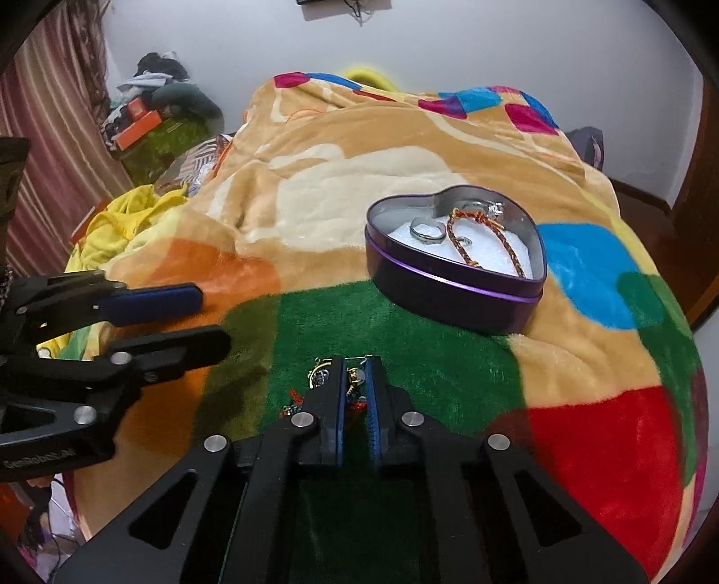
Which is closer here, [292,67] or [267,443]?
[267,443]

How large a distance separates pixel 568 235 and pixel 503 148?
150 millimetres

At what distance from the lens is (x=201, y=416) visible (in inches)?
4.27

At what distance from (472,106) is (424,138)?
0.425 meters

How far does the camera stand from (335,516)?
0.080 meters

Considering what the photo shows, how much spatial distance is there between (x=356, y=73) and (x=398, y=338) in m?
1.397

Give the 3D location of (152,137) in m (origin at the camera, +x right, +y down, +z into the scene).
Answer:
(-1.067, -0.866, 1.027)

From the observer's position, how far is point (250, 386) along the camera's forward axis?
4.82 inches

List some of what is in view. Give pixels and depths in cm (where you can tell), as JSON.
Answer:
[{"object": "purple heart-shaped tin", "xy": [454, 287], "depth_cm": 11.3}, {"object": "braided red-gold bracelet", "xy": [488, 242]}, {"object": "silver ring", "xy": [427, 230]}]

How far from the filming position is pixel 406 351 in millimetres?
125

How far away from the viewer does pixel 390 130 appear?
260 mm

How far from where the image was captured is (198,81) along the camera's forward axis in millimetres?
1114

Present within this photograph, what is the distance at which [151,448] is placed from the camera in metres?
0.092

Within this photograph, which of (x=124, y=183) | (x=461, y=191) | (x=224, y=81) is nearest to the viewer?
(x=461, y=191)

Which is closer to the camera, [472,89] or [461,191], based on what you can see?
[461,191]

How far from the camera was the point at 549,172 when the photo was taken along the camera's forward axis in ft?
0.695

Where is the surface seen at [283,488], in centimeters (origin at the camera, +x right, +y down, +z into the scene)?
(-1.5, 4.4, 5.2)

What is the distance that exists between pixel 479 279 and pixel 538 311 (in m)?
0.054
